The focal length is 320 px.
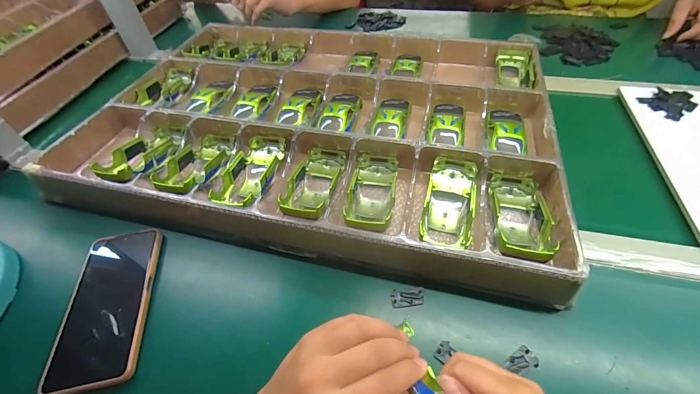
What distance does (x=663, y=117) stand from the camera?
474mm

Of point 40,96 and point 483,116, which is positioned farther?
point 40,96

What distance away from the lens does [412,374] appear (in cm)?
18.7

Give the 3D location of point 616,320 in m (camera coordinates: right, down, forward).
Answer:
(0.253, 0.117, 0.303)

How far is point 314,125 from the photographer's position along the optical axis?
0.47 metres

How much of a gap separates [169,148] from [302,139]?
0.20 meters

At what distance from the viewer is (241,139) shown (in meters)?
0.44

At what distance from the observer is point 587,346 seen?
289 mm

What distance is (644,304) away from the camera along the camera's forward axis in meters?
0.31

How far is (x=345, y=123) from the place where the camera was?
0.47 metres

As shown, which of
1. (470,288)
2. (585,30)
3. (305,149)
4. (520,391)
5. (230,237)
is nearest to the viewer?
(520,391)

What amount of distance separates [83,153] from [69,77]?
24.2 cm

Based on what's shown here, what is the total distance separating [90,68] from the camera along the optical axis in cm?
63.4

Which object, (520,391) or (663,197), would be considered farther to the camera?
(663,197)

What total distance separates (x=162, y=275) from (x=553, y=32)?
0.82 meters

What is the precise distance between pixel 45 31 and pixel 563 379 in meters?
0.92

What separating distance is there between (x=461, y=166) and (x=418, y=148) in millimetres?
59

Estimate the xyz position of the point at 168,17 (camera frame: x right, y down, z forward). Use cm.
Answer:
(-45.8, -45.3, 80.4)

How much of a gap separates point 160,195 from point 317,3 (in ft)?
1.98

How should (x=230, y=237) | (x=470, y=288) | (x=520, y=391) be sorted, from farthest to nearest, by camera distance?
(x=230, y=237), (x=470, y=288), (x=520, y=391)

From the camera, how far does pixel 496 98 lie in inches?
19.58

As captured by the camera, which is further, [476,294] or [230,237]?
[230,237]

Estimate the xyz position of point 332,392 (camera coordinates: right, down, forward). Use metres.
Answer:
(-0.009, 0.103, 0.168)
